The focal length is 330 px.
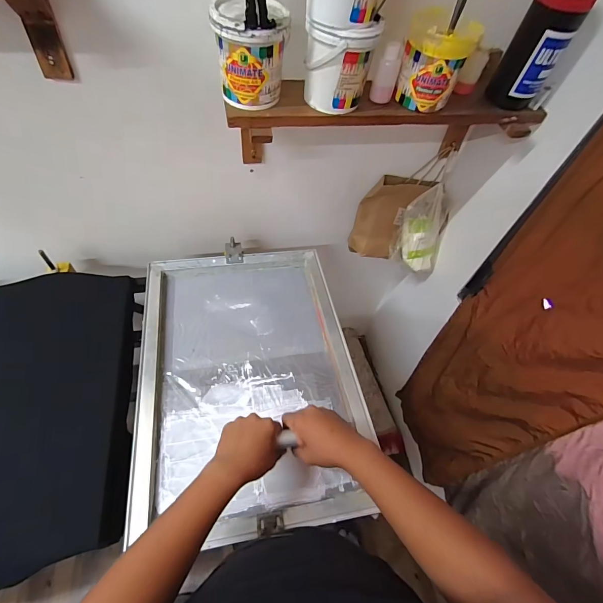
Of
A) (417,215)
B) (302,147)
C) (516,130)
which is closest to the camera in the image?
(516,130)

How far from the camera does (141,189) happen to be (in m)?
1.014

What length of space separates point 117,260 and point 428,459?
4.308 ft

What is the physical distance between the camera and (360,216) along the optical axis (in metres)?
1.070

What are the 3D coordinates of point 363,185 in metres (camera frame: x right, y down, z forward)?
(0.192, -0.364, 1.077)

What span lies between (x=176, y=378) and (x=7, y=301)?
50.3 centimetres

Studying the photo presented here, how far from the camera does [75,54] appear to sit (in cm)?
64.6

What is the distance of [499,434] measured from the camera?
3.049 ft

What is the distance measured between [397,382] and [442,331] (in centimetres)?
41.9

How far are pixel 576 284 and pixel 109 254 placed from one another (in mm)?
1243

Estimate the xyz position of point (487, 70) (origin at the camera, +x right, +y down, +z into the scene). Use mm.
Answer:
(371, -462, 705)

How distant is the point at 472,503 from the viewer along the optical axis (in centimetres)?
104.3

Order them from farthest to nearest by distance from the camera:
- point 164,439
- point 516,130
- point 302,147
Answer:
point 302,147 > point 516,130 > point 164,439

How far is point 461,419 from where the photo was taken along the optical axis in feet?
3.525

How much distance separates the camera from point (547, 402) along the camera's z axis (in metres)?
0.791

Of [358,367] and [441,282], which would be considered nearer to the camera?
[441,282]

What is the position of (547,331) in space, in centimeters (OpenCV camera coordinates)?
(54.3, 6.8, 76.5)

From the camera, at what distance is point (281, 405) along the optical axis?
704 millimetres

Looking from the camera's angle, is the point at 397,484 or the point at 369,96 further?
the point at 369,96

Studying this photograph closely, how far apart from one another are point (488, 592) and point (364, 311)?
1.394 m

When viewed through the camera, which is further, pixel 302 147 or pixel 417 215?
pixel 417 215

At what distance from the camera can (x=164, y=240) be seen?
1085 millimetres

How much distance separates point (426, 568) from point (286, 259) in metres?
0.723
